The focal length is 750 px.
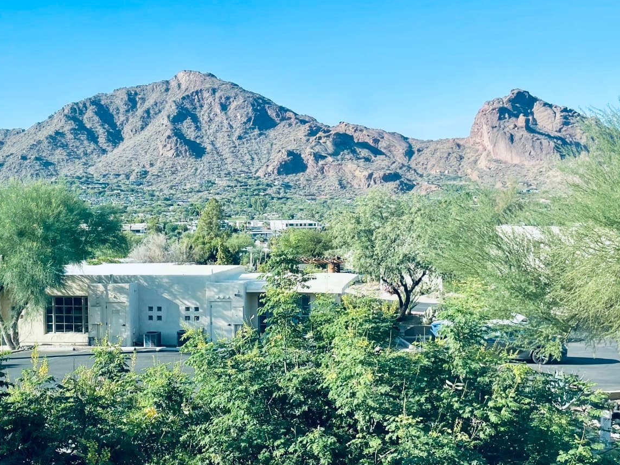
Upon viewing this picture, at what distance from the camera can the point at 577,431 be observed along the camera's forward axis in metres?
7.25

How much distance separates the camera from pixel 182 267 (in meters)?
32.4

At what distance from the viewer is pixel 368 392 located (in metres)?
6.30

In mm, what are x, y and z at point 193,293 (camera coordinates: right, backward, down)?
(-4399, -28224, 2326)

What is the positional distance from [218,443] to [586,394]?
3.64 metres

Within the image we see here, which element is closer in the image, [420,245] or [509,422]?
[509,422]

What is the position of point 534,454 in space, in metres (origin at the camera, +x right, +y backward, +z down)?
(1.98, -6.83, 1.97)

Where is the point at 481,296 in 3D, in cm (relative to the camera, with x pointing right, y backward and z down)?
(193, -874, 73)

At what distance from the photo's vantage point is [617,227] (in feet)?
50.6

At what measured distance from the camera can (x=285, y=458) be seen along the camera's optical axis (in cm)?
655

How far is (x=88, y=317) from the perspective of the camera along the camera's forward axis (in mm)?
28281

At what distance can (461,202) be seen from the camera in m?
22.7

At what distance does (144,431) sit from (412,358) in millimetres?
2571

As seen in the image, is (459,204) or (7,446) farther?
(459,204)

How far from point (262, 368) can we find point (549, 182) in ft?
47.6

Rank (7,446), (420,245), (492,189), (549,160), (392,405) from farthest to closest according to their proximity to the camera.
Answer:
(420,245) → (492,189) → (549,160) → (392,405) → (7,446)

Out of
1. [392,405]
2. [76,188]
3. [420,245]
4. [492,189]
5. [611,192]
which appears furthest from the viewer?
[76,188]

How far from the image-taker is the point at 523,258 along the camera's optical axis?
18.3 m

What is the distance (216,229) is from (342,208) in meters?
26.3

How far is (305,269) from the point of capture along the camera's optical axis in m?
9.55

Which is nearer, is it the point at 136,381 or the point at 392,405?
the point at 392,405

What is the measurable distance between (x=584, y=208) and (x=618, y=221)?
890mm

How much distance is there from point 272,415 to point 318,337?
1.50 meters
